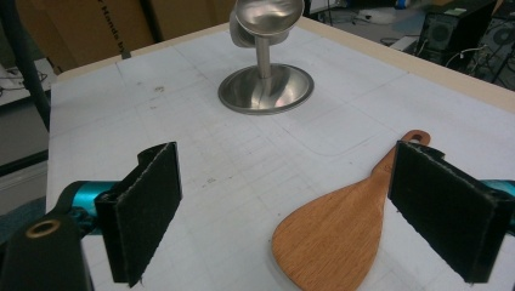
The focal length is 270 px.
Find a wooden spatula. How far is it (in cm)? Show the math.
Position in the image: (328, 234)
Edge pixels: (328, 194), (372, 262)
Size in pixels = sqrt((372 - 328)^2 + (262 - 194)^2) = 81 px
True size ≈ 6.6 cm
Depth = focal length * true size / size in pixels = 270 * 6.6 / 81 = 22.0 cm
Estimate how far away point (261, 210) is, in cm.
24.9
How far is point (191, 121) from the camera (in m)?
0.365
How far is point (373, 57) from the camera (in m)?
0.469
